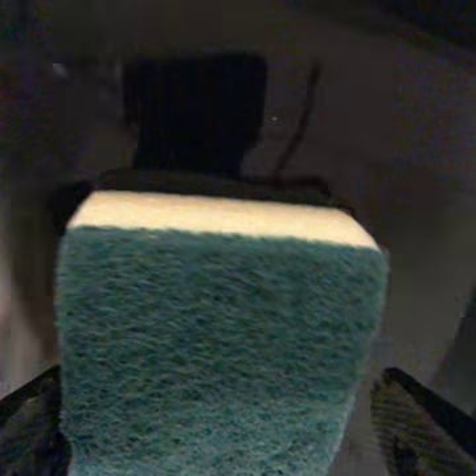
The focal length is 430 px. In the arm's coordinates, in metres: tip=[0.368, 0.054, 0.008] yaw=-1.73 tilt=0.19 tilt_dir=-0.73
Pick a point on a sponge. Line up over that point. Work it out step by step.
Sponge: at (222, 304)
Going straight down, the gripper lands at: (221, 390)
Error right in the image ≈ -0.001 m
Error up in the image ≈ 0.026 m
Image right, in the arm's axes = (cos(yaw), sin(yaw)) = (cos(-1.73), sin(-1.73)) = (-0.159, -0.987)
Image up, in the arm's axes = (-sin(yaw), cos(yaw)) = (0.987, -0.159)
Move = error right × image right + error up × image up = -0.001 × (-0.159, -0.987) + 0.026 × (0.987, -0.159) = (0.026, -0.003) m
Goal = tip + move = (0.368, 0.054) + (0.026, -0.003) = (0.394, 0.051) m
Length of the move = √(0.026² + (-0.003)²) = 0.026 m
Lined up before moving (within 0.02 m)? 0.026 ≥ 0.02, so no
